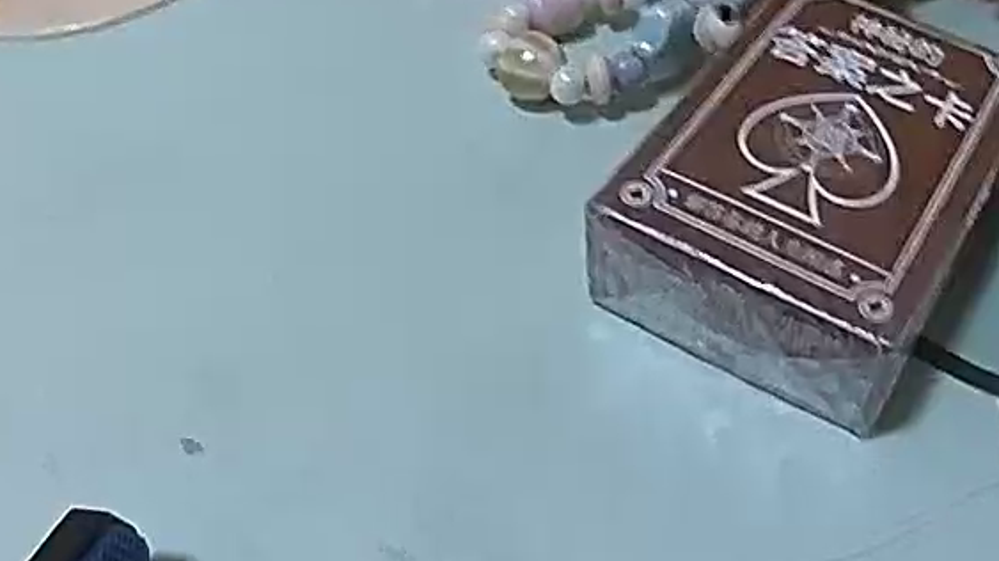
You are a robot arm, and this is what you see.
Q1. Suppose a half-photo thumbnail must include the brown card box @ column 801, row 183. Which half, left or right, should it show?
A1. Right

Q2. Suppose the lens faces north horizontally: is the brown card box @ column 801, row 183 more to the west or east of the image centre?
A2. East

